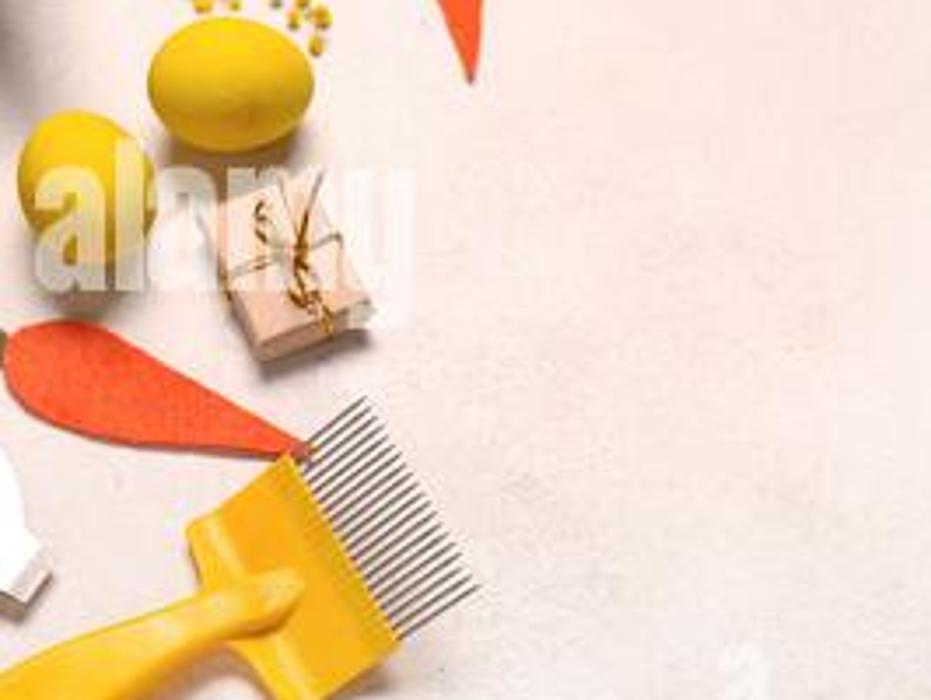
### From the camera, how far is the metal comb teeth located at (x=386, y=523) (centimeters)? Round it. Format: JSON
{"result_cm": 83}

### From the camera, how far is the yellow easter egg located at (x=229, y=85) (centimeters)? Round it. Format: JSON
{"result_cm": 86}

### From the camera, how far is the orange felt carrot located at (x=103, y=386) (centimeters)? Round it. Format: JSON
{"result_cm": 87}

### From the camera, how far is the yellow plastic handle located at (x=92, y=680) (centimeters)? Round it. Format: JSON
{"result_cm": 79}

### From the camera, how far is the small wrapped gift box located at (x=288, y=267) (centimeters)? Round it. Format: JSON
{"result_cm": 87}

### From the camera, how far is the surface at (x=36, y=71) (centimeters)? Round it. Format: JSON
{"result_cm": 93}

